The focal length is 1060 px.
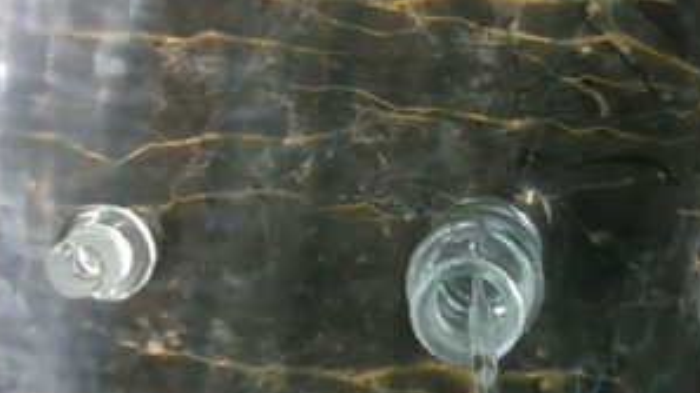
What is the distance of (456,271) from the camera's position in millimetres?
330

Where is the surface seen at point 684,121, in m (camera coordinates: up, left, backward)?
(0.027, -0.121, -0.373)

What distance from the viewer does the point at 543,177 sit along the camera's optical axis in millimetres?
388

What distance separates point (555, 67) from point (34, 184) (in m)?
0.203

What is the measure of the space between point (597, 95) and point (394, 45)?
7.6 centimetres

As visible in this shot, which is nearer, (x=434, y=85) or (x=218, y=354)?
(x=434, y=85)

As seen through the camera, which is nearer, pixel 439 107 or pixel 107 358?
pixel 439 107

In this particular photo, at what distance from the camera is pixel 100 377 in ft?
1.445

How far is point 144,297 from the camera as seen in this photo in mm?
430

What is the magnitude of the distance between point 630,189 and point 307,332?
0.446 ft

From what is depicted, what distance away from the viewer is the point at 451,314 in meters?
0.333

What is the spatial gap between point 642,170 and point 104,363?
222 mm

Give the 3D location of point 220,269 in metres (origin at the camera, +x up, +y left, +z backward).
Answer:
(-0.028, 0.049, -0.421)

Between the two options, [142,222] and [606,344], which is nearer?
[606,344]

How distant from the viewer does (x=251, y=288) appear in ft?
1.378

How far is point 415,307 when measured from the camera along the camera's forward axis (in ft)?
1.087

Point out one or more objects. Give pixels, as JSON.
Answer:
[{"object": "small clear vial", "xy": [489, 281]}]

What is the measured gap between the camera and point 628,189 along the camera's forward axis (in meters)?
0.382
